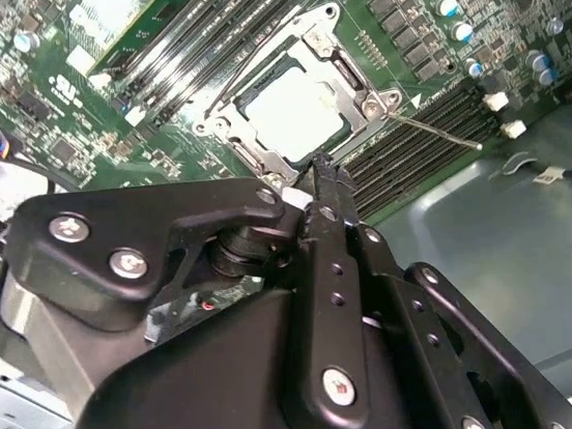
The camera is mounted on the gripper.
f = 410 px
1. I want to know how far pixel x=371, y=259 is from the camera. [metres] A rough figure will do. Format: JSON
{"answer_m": 0.11}
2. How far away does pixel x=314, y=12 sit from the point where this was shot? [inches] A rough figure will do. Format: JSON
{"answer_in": 8}
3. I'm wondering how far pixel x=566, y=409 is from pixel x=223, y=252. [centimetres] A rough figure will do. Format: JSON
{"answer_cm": 8}
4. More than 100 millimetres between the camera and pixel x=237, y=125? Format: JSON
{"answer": true}
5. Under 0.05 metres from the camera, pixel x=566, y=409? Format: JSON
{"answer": false}
